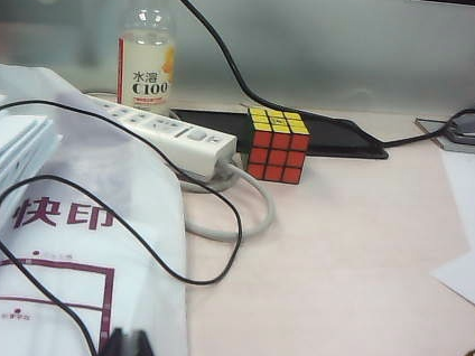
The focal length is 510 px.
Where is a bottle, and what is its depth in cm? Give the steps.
Pixel: (145, 72)
Opposite edges: (123, 29), (174, 32)
Apparent size = √((174 - 123)² + (32 - 29)²) = 51 px
True size ≈ 5.7 cm
Distance from the camera = focal length × true size / apparent size = 510 × 5.7 / 51 = 57.0 cm
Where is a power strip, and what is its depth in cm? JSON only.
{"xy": [195, 149], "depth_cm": 48.4}
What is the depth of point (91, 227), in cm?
37.2
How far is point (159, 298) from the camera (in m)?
0.336
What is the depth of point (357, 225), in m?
0.476
